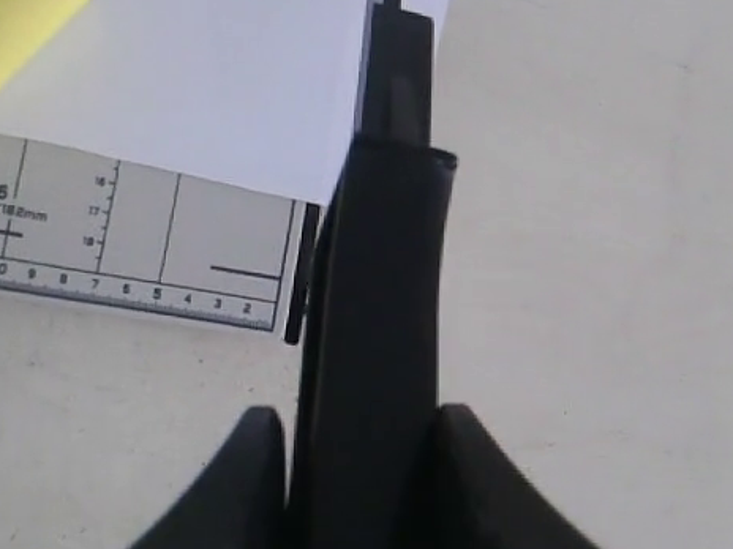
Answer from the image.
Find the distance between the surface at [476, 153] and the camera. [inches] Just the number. 12
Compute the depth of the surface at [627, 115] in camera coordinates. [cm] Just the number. 32
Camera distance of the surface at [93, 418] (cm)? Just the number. 29
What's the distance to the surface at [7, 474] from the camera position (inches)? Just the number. 11
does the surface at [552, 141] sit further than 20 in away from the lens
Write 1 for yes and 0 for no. 0
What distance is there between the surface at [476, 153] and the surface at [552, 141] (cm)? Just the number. 3
